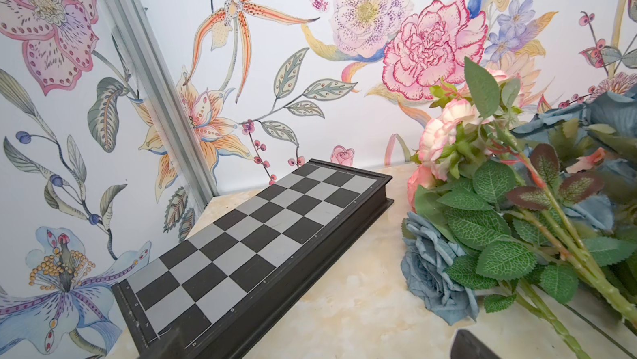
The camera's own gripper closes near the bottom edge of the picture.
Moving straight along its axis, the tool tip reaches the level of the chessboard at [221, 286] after thirteen centimetres.
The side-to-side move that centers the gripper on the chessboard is nine centimetres to the left.
